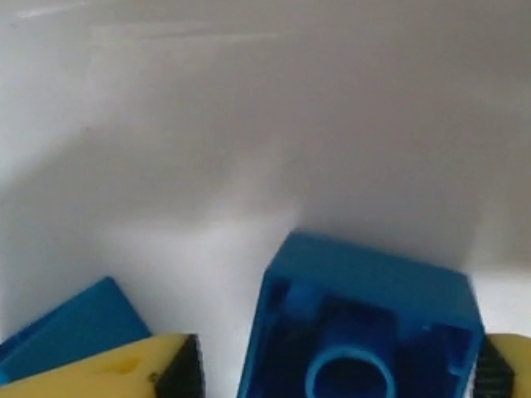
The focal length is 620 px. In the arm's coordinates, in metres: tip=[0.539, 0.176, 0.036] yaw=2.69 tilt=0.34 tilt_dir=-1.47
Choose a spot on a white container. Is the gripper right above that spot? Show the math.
White container: pixel (486, 13)
Where the gripper would land: (339, 364)
Error right in the image ≈ 0.021 m
Error up in the image ≈ 0.053 m
Image right, in the arm's axes = (cos(yaw), sin(yaw)) = (cos(2.69), sin(2.69)) = (-0.900, 0.436)
Image up, in the arm's axes = (-sin(yaw), cos(yaw)) = (-0.436, -0.900)
Move = error right × image right + error up × image up = 0.021 × (-0.900, 0.436) + 0.053 × (-0.436, -0.900) = (-0.042, -0.039) m
New position = tip + move = (0.539, 0.176) + (-0.042, -0.039) = (0.497, 0.137) m
Length of the move = √((-0.042)² + (-0.039)²) = 0.057 m
Lined up (within 0.02 m)? 0.057 ≥ 0.02, so no
